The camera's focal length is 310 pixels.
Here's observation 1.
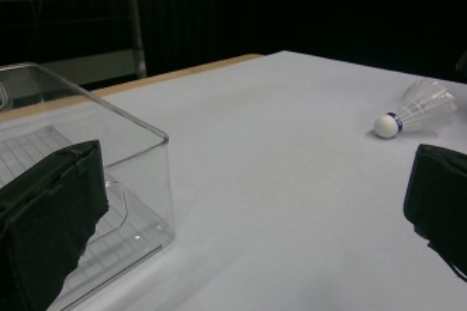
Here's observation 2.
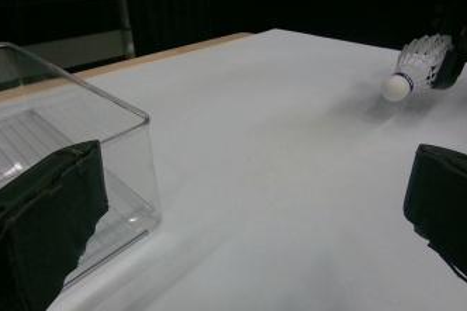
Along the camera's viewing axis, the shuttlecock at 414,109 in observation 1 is 34.7 cm out.
